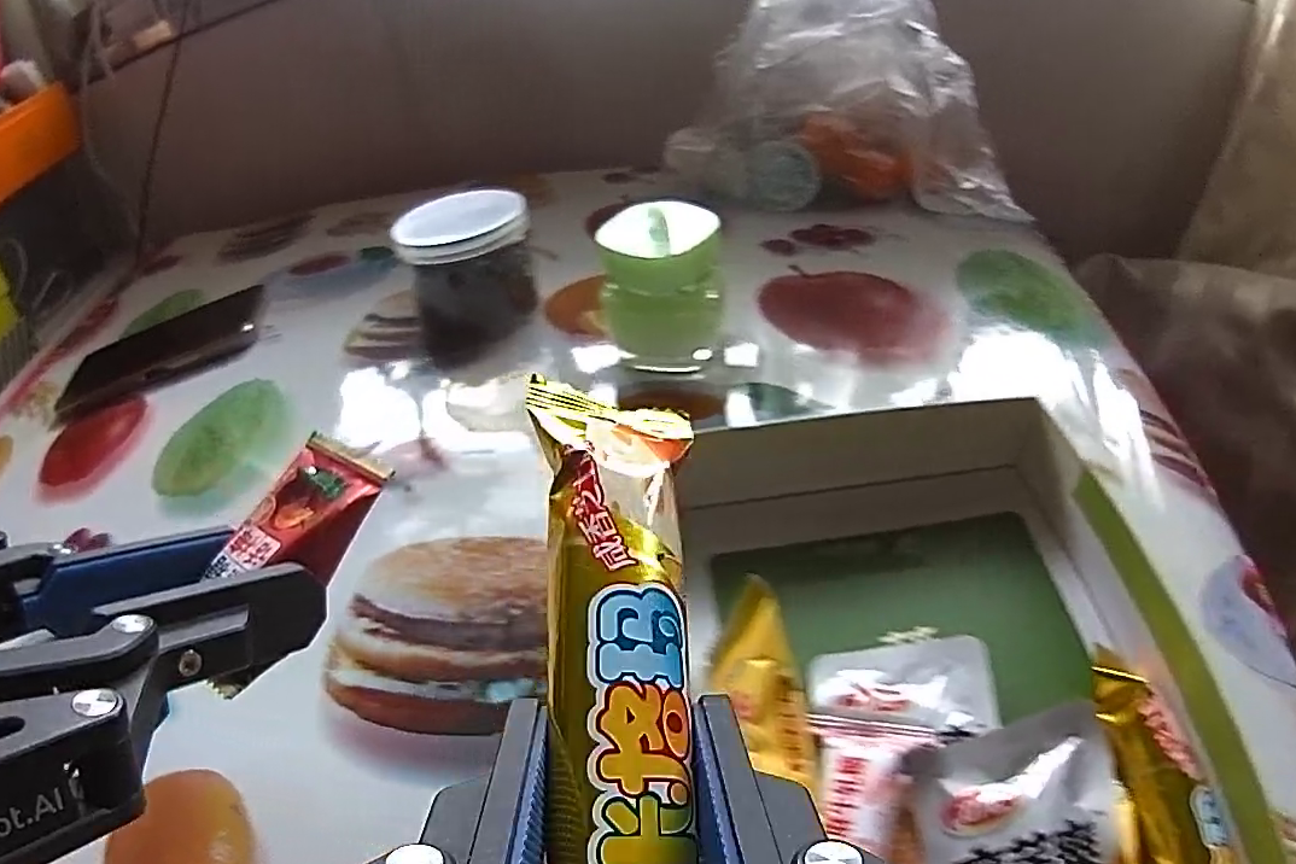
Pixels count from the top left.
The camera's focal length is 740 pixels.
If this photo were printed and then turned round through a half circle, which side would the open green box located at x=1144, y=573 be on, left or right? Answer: left
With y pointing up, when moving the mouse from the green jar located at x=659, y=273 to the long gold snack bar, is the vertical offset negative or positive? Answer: negative
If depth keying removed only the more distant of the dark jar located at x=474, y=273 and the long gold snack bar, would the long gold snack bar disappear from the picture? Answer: no
